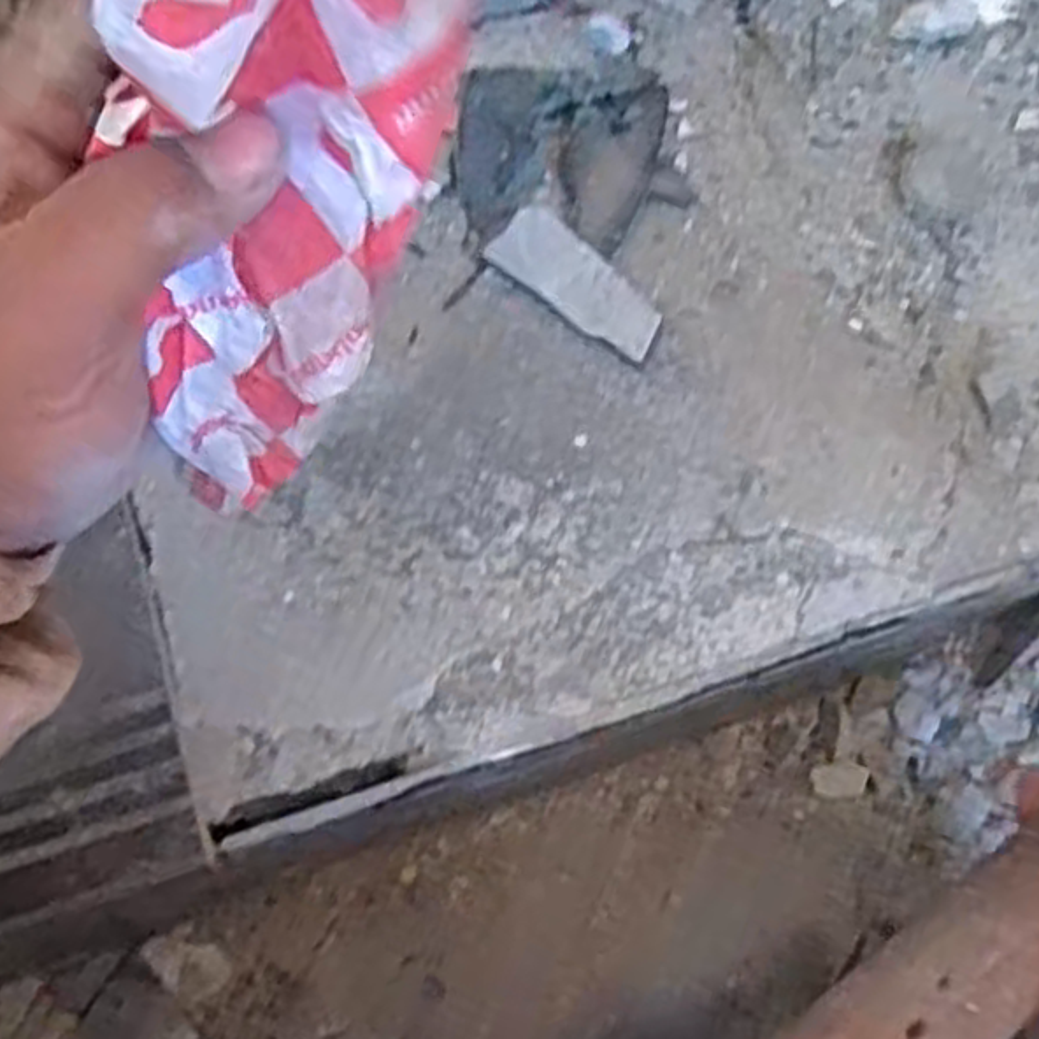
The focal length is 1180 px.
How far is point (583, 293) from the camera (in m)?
0.45
